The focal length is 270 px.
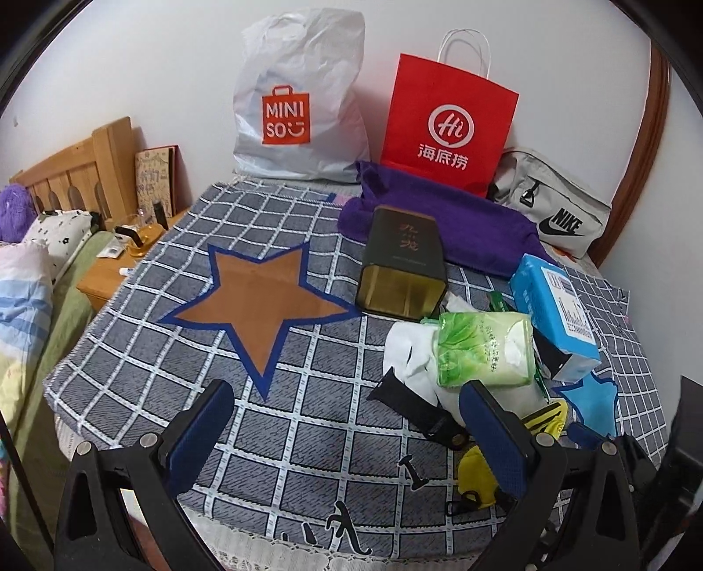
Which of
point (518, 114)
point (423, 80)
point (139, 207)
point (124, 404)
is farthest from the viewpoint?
point (139, 207)

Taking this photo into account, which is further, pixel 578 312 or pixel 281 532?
pixel 578 312

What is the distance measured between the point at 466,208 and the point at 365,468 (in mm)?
479

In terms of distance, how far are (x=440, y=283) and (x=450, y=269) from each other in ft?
0.41

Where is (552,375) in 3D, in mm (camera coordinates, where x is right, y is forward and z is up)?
(198, 199, -68)

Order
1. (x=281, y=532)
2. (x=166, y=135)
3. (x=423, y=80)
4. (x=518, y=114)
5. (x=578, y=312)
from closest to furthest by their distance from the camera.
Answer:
(x=281, y=532), (x=578, y=312), (x=423, y=80), (x=518, y=114), (x=166, y=135)

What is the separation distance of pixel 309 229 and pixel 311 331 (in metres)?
0.17

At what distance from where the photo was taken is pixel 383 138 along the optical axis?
506mm

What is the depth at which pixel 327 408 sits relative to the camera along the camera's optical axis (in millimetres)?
198

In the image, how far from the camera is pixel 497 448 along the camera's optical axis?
7.2 cm

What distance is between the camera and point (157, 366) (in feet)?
0.62

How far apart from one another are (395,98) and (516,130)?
31.7cm

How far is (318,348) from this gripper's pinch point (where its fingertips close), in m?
0.10

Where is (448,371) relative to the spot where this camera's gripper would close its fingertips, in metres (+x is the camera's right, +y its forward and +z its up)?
(0.071, 0.045, -0.012)

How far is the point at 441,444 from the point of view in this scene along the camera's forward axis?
19.0 cm

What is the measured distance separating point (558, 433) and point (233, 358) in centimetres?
28.5

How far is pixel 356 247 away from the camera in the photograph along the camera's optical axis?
0.34 metres

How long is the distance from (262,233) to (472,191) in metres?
0.40

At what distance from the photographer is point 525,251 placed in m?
0.40

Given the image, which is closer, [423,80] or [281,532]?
[281,532]

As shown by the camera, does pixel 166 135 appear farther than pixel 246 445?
Yes

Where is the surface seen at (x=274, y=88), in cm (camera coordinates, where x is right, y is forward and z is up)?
(-11.1, 30.4, 33.1)

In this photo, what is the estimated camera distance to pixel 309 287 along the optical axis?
28.1 centimetres

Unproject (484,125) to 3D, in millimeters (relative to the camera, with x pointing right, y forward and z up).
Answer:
(248, 360, 324)

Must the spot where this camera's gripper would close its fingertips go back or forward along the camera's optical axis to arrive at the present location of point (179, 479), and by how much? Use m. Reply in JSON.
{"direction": "back", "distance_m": 0.074}

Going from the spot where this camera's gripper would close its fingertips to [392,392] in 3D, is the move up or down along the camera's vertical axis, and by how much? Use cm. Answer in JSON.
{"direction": "down", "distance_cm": 3.3}

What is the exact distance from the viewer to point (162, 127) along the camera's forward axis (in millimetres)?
498
